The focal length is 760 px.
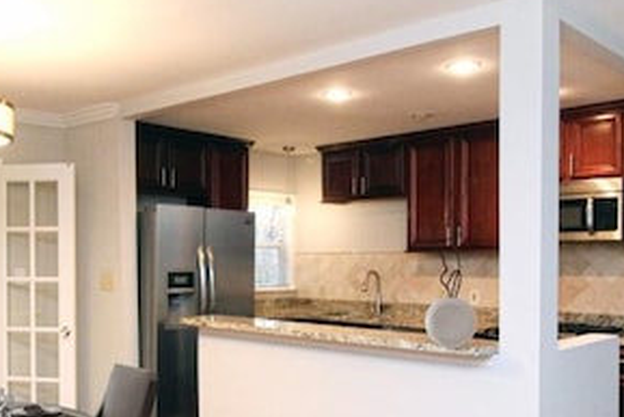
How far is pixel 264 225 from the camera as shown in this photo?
23.1 feet

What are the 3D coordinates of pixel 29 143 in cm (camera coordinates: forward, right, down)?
(533, -201, -45)

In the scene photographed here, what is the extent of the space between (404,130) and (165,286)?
216 cm

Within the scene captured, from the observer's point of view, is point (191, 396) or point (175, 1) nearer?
point (175, 1)

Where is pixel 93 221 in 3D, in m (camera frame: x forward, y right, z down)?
(5.29, -1.55, 0.10)

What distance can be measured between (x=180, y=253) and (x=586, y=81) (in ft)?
9.08

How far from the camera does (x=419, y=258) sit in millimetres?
6211

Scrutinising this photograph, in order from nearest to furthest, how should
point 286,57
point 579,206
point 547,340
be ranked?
point 547,340 < point 286,57 < point 579,206

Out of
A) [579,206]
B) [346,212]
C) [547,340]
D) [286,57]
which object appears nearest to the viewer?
[547,340]

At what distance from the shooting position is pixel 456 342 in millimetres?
3053

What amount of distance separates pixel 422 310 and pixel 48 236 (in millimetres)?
2969

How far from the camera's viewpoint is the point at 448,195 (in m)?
5.63

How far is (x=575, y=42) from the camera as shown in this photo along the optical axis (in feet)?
11.0

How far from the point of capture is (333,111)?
16.7ft

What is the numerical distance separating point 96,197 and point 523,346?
3387mm

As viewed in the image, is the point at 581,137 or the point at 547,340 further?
the point at 581,137

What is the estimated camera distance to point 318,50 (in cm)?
379

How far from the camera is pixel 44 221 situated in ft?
16.7

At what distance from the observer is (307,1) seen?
10.2 ft

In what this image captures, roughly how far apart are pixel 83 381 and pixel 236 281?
1.33m

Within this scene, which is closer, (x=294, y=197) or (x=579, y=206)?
(x=579, y=206)

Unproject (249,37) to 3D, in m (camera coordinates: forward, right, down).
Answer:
(3.58, -0.30, -0.77)

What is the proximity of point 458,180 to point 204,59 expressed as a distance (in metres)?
2.38
